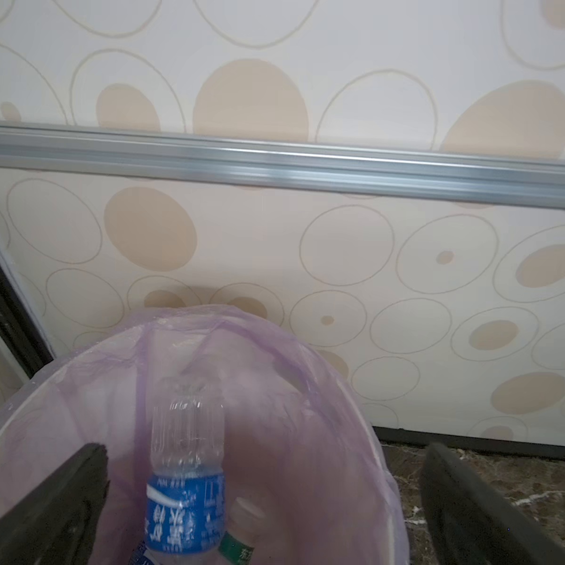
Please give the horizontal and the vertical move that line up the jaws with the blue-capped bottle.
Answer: 6.0 centimetres left / 17.3 centimetres down
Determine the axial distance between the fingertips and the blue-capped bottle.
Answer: 8.2 centimetres
